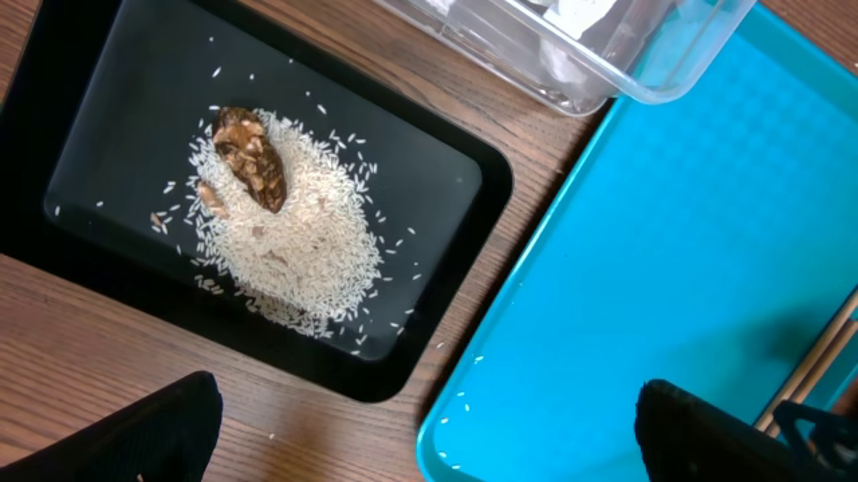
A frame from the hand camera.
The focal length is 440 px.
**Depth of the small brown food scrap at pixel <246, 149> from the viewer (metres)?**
0.259 m from the camera.

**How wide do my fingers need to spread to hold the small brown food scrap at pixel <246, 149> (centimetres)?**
Maybe 2.7 cm.

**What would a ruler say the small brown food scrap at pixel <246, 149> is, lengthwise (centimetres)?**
Around 6.5 cm, longest side.

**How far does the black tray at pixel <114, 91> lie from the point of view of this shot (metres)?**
I'd estimate 0.264 m.

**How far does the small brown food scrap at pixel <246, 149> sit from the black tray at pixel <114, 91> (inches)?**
roughly 3.6 in

